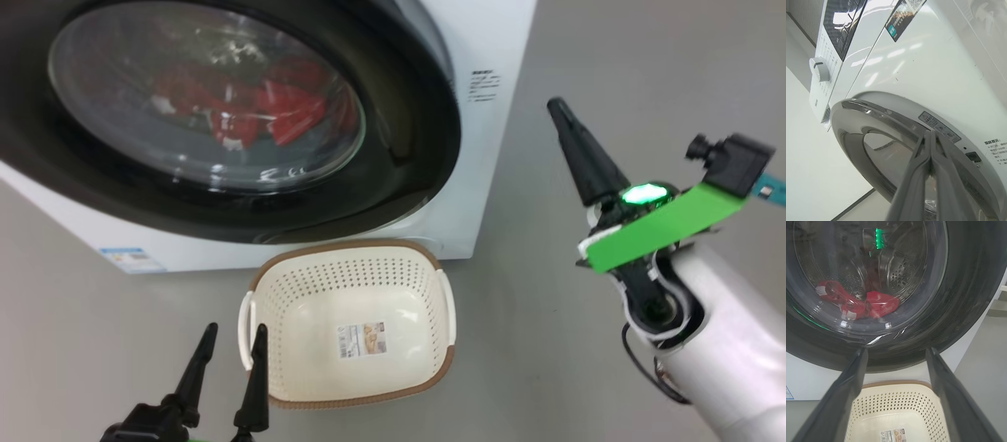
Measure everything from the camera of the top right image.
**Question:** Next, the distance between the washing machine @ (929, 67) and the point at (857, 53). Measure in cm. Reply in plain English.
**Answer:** Taking depth into account, the washing machine @ (929, 67) and the point at (857, 53) are 13.5 cm apart.

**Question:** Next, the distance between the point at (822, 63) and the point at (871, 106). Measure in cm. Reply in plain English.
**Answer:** Taking depth into account, the point at (822, 63) and the point at (871, 106) are 19.6 cm apart.

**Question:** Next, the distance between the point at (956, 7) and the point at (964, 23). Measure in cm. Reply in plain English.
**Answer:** Taking depth into account, the point at (956, 7) and the point at (964, 23) are 2.0 cm apart.

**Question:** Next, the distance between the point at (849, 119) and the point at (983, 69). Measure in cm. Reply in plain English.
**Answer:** Taking depth into account, the point at (849, 119) and the point at (983, 69) are 21.4 cm apart.

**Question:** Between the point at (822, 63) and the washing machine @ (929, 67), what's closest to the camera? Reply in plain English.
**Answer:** The nearer to the camera, of the point at (822, 63) and the washing machine @ (929, 67), is the washing machine @ (929, 67).

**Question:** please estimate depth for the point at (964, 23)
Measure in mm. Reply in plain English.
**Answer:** The distance from the camera to the point at (964, 23) is 155 mm.

